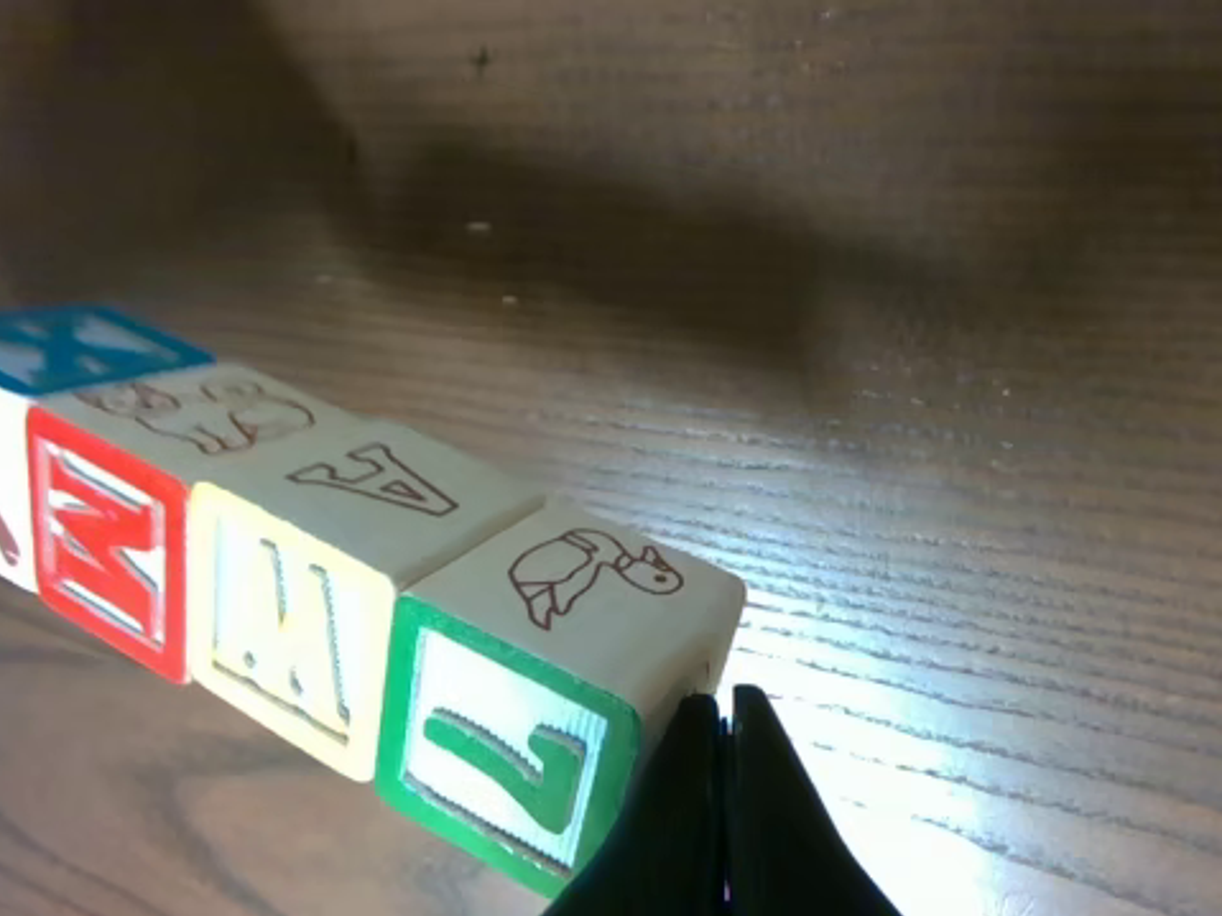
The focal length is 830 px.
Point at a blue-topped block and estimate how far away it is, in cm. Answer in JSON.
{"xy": [57, 348], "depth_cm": 12.0}
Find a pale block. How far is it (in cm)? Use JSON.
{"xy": [325, 526], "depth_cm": 9.3}
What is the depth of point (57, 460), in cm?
10.4
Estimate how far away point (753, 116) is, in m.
0.16
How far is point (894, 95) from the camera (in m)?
0.16
